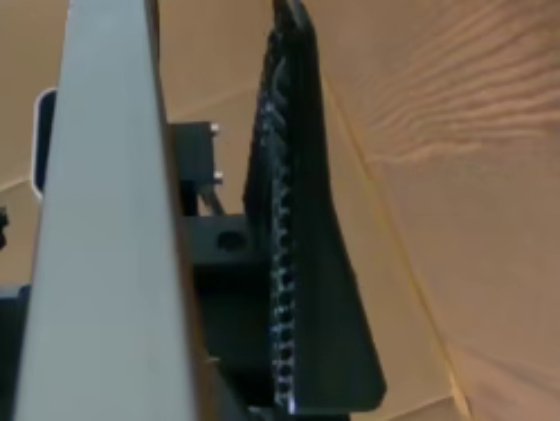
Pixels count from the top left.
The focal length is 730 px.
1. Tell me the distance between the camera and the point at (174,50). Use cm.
Roughly 78.4 centimeters.
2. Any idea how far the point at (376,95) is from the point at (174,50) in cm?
About 23.1 centimeters.
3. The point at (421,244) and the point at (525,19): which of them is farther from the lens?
The point at (421,244) is the more distant one.
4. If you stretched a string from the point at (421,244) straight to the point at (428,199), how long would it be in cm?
My estimate is 8.6 centimeters.
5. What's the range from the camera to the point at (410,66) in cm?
58.8 centimeters or so.
